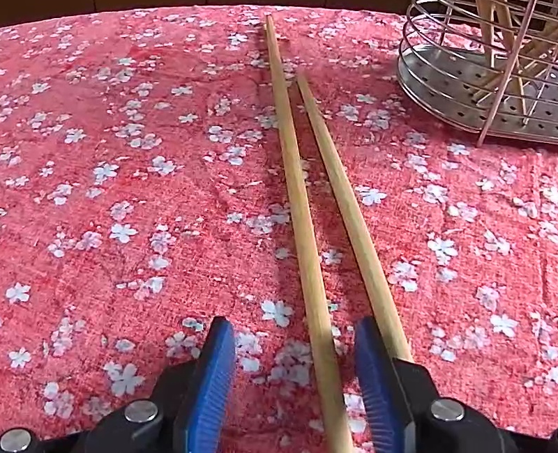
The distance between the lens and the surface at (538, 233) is 15.9 cm.
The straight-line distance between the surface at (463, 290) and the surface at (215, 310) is 8.6 cm.
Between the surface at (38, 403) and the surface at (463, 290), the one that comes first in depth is the surface at (38, 403).
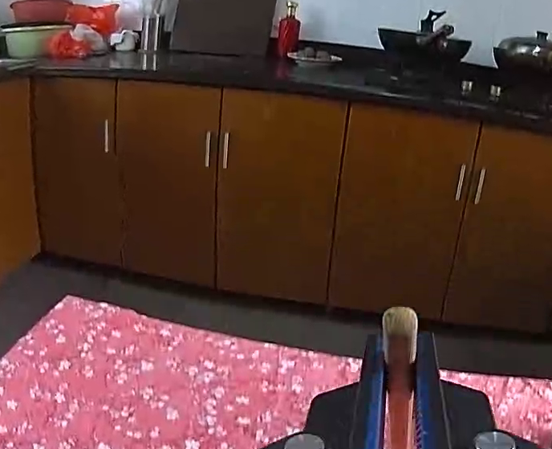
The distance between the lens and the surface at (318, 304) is 161.8 cm.
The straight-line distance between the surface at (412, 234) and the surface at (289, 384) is 110.4 cm.
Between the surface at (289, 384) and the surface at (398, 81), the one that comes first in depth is the surface at (289, 384).
